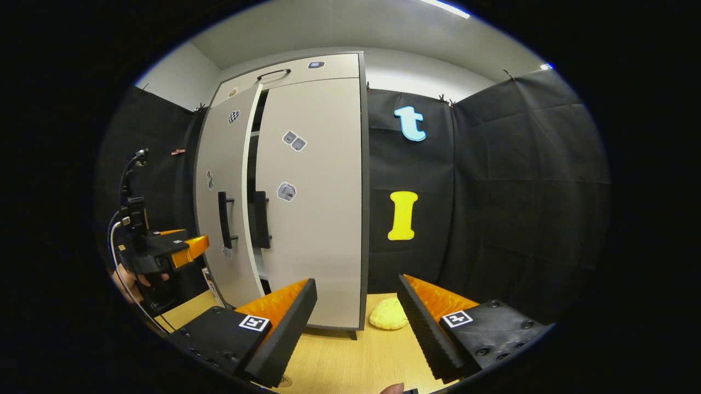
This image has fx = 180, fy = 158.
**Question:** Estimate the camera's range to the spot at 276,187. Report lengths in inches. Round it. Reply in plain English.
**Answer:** Roughly 14 in from the viewpoint.

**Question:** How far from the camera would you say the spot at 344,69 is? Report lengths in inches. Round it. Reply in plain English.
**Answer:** Close to 14 in.

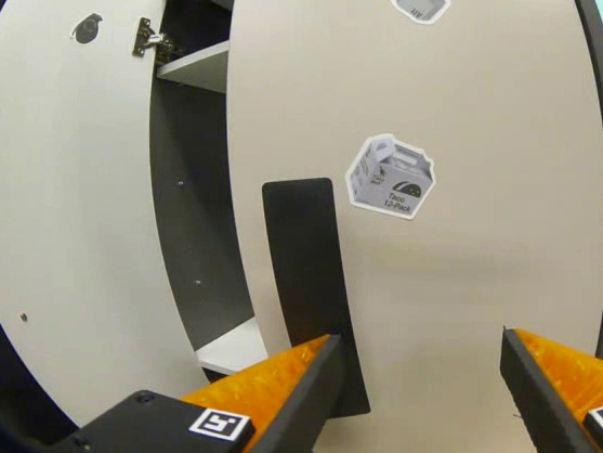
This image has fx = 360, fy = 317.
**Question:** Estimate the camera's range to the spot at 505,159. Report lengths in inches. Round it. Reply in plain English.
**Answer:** Roughly 8 in from the viewpoint.

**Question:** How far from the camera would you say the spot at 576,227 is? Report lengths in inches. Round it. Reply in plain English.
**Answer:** Close to 8 in.

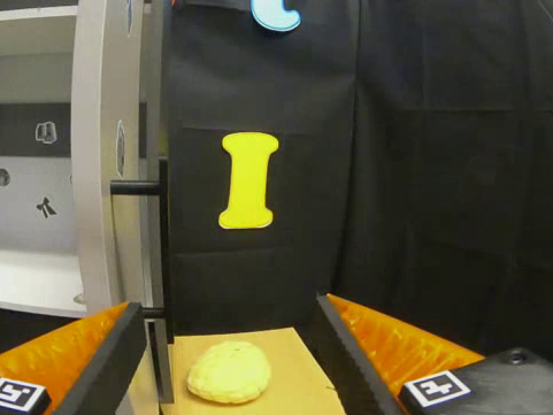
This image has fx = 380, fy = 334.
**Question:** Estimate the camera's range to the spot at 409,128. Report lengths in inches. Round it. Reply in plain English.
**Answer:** Roughly 40 in from the viewpoint.

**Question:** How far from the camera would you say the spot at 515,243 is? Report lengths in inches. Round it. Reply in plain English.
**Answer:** Close to 29 in.

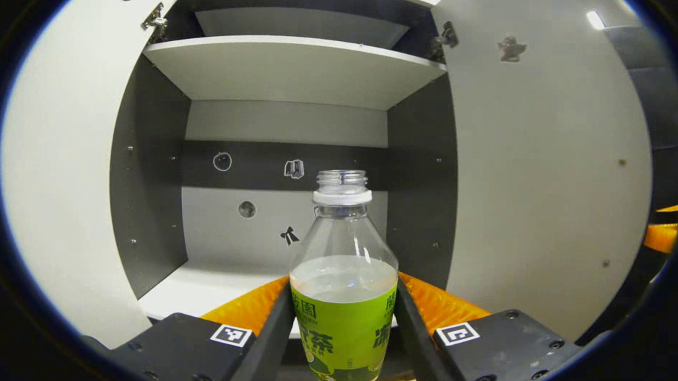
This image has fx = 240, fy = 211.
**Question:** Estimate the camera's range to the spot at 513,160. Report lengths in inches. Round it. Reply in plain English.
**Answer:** Roughly 8 in from the viewpoint.

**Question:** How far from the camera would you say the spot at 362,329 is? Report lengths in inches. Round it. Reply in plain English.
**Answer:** Close to 4 in.

